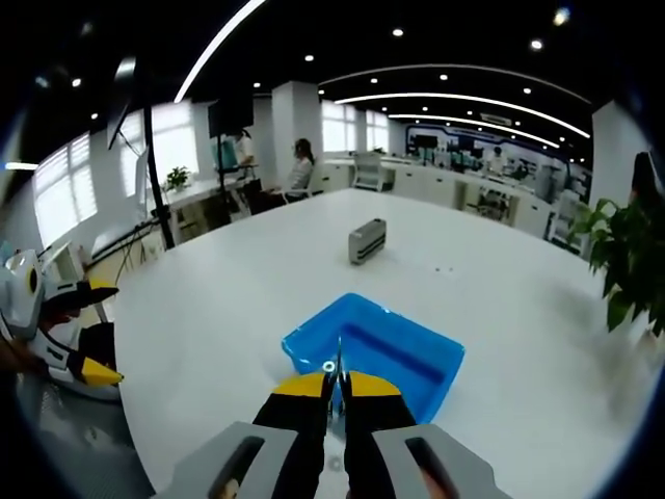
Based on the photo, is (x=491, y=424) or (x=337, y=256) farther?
(x=337, y=256)

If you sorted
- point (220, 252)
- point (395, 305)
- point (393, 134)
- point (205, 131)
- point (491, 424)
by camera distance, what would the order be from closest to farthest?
point (491, 424), point (395, 305), point (220, 252), point (205, 131), point (393, 134)

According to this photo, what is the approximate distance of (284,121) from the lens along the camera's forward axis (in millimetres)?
3441

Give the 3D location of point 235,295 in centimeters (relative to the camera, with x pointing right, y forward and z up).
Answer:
(-18.4, 37.5, -5.3)

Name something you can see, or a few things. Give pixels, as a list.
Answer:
- washer [329,366]

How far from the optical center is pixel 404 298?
357 millimetres

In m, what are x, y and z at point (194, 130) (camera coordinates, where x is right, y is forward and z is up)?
(-2.686, 2.963, 2.623)

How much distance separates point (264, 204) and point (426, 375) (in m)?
2.406

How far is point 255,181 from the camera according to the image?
2345mm

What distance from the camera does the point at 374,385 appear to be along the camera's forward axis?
91 millimetres

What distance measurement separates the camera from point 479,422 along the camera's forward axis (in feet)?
0.520

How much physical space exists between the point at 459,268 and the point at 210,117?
7.186 ft

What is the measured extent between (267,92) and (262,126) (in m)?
0.824

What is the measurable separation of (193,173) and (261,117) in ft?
6.174

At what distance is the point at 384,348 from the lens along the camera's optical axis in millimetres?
266

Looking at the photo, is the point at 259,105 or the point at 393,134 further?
the point at 393,134

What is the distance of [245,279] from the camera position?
42.1 cm

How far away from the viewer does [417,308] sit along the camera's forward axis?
1.103 ft
